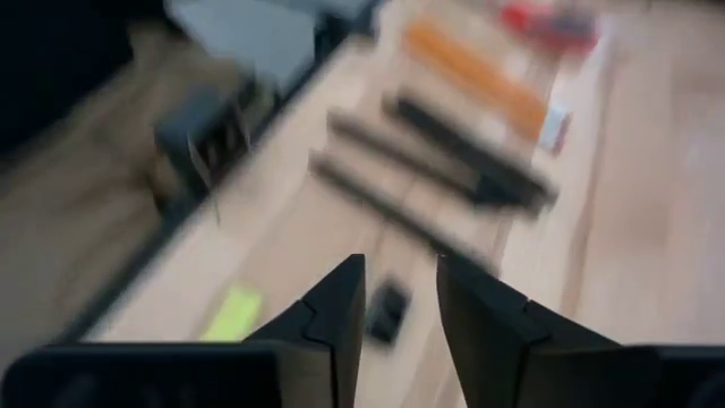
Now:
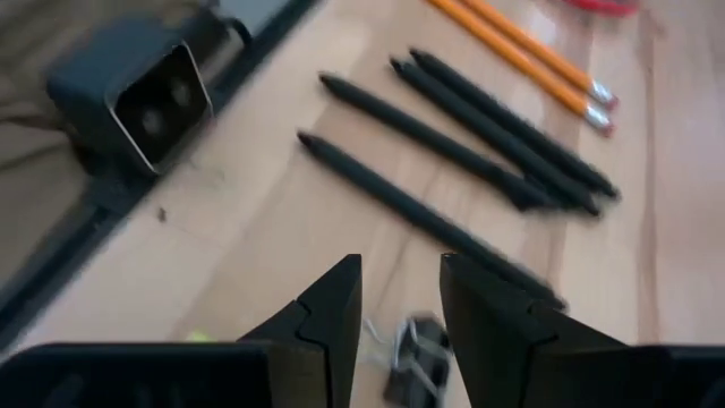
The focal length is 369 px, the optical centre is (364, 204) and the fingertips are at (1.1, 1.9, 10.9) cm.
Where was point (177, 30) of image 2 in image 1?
[228, 97]
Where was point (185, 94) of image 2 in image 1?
[233, 136]
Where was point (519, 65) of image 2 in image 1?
[488, 98]
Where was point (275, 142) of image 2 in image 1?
[293, 166]
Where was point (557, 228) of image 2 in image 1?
[505, 220]
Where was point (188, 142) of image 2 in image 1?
[231, 168]
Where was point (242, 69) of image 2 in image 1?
[272, 118]
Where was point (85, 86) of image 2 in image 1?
[175, 134]
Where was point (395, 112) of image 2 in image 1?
[384, 140]
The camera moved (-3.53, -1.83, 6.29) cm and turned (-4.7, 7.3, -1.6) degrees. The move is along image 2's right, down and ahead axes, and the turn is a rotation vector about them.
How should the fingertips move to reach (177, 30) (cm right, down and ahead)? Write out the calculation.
In image 1: (228, 97)
Lens distortion: small
Corrected for the turn = (228, 97) rotated by (4.7, -7.3, 1.6) degrees = (170, 51)
Disparity in y = 51 − 30 = 21 px
Pixels from centre = 51 − 204 = -153 px
Depth = (focal length × move down − pixels from centre × move ahead) / disparity = (369 × (-1.83) − (-153) × 6.29) / 21 = (-675.27 − (-962.37)) / 21 = 287.1 / 21 = 13.7 cm
Right of the camera ≈ -7.0 cm
Down from the camera ≈ -6.6 cm
From the fingertips = (right, down, depth) − fingertips = (-7.0, -6.6, 13.7) − (1.1, 1.9, 10.9) = (-8.1, -8.5, 2.8) cm
Between the fingers? no
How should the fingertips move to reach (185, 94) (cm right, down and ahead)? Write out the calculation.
In image 1: (233, 136)
Lens distortion: small
Corrected for the turn = (233, 136) rotated by (4.7, -7.3, 1.6) degrees = (177, 95)
Disparity in x = 177 − 185 = -8 px, too small to triangulate
Depth ≈ 14.9 cm
Right of the camera = (x − centre x) × depth / focal length = (185 − 364) × 14.9 / 369 = -7.2 cm
Down from the camera = (y − centre y) × depth / focal length = (94 − 204) × 14.9 / 369 = -4.4 cm
From the fingertips = (right, down, depth) − fingertips = (-7.2, -4.4, 14.9) − (1.1, 1.9, 10.9) = (-8.3, -6.3, 4.0) cm
Between the fingers? no
